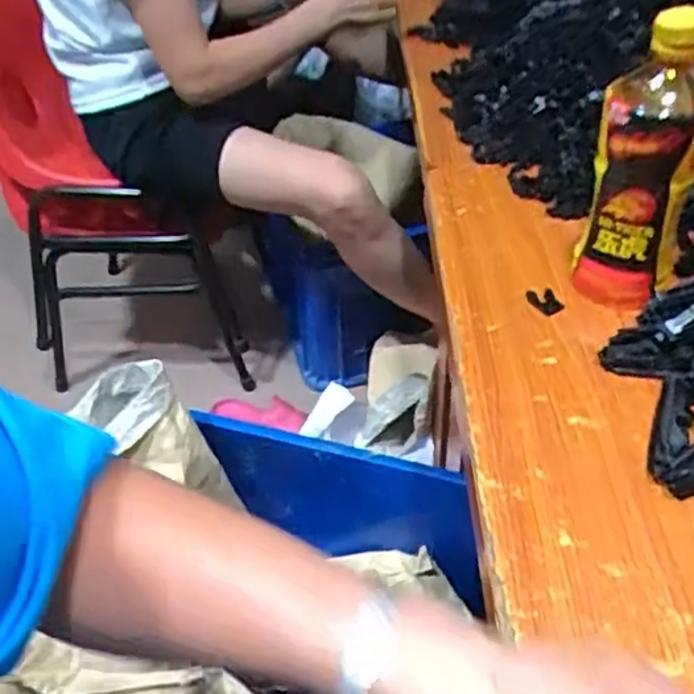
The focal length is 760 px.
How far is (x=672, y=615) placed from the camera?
37.9 cm

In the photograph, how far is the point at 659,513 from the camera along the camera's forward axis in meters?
0.426

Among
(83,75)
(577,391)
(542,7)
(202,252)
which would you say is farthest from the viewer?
(202,252)

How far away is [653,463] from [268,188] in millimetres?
700

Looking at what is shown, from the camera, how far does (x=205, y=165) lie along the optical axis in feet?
3.294

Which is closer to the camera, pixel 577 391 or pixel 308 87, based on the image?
pixel 577 391

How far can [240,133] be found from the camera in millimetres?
1038

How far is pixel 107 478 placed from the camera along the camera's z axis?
334mm

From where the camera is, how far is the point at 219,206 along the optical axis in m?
1.082

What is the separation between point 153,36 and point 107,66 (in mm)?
132

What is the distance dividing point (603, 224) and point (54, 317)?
3.324ft

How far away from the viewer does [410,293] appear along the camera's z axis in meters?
1.152

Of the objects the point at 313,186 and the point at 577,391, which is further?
the point at 313,186

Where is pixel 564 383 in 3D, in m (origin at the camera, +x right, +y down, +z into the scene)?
(0.145, 0.024, 0.508)

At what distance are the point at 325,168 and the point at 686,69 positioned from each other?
0.573 meters

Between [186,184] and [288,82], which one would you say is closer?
[186,184]

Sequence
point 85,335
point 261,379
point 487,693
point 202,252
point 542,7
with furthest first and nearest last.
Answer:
point 85,335, point 261,379, point 202,252, point 542,7, point 487,693

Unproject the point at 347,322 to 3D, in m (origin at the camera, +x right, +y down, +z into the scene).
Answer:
(0.001, -0.046, 1.426)

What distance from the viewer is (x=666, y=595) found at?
0.388 metres

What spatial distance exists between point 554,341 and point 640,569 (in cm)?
18.9

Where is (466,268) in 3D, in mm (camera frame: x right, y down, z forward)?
(95, -62, 603)

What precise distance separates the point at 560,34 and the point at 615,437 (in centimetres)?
50.9

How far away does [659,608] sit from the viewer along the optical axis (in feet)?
1.255
